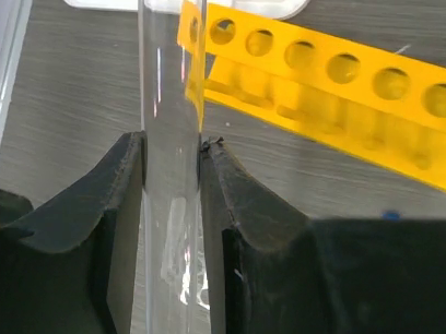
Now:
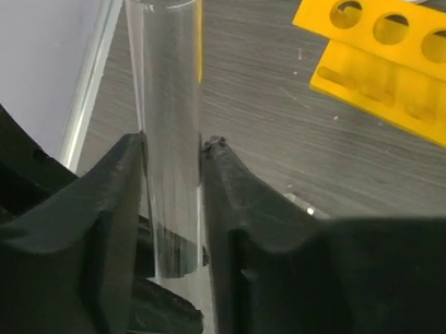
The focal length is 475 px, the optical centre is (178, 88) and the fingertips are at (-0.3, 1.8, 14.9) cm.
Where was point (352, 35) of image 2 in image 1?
[229, 49]
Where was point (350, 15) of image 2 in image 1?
[230, 32]
